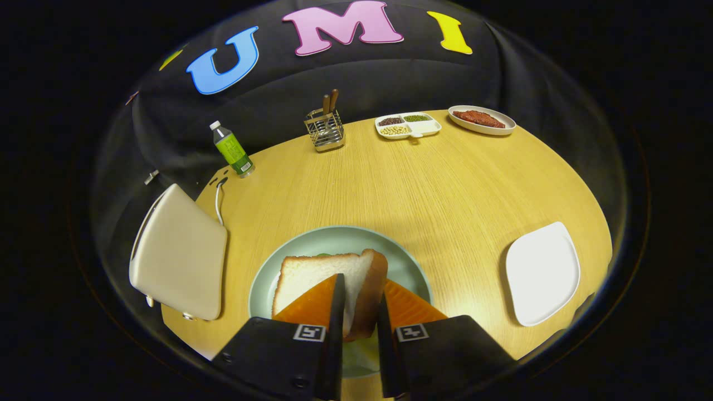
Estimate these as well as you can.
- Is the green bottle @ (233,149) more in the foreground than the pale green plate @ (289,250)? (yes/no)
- No.
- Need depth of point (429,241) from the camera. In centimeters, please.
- 19.7 centimeters.
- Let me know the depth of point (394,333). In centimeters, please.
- 6.6 centimeters.
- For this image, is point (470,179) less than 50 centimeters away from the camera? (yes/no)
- Yes.
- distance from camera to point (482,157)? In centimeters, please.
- 27.5 centimeters.
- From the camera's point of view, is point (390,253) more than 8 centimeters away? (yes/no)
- Yes.
